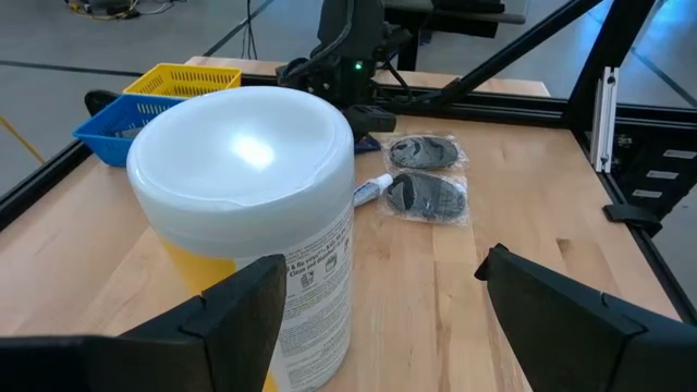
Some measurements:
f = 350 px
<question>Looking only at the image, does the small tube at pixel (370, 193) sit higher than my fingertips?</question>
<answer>Yes.</answer>
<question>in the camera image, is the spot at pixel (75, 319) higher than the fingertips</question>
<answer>No.</answer>
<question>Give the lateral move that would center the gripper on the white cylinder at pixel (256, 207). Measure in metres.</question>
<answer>0.048 m left.</answer>
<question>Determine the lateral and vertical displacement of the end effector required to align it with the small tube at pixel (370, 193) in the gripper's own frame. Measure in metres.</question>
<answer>0.012 m right, then 0.083 m down.</answer>
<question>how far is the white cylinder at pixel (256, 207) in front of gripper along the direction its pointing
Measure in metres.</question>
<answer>0.033 m.</answer>
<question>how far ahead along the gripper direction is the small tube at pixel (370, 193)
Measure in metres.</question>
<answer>0.307 m.</answer>
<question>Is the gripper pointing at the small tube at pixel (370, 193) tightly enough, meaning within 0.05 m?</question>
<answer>No.</answer>
